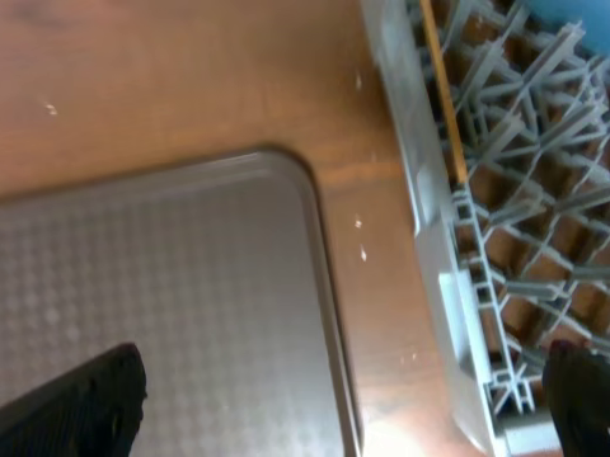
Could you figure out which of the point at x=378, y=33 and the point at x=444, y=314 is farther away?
the point at x=378, y=33
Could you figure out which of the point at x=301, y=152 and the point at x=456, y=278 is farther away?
the point at x=301, y=152
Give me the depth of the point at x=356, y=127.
14.1 inches
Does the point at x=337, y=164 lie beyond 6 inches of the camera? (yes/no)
yes
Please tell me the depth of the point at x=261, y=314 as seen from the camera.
13.8 inches
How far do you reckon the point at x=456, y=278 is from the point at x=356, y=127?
7.0 inches
